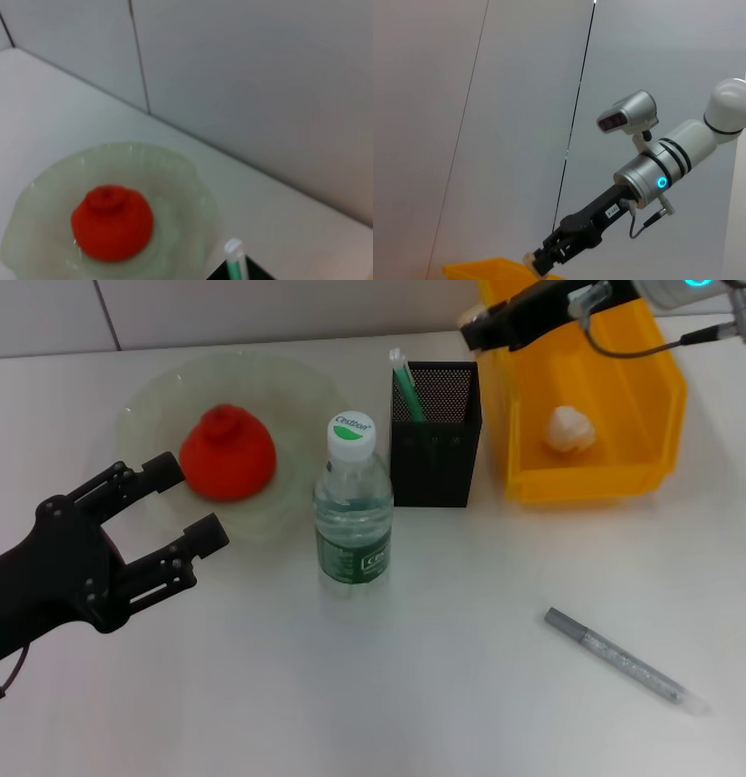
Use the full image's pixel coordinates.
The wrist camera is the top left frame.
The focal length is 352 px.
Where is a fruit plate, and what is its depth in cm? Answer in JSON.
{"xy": [175, 164], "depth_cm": 42.6}
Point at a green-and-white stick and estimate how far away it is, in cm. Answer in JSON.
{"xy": [235, 257], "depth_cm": 25.8}
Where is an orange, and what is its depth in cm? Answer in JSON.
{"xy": [112, 222], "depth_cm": 36.4}
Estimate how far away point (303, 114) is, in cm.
37.4
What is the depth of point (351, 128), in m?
0.35
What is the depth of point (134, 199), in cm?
38.1
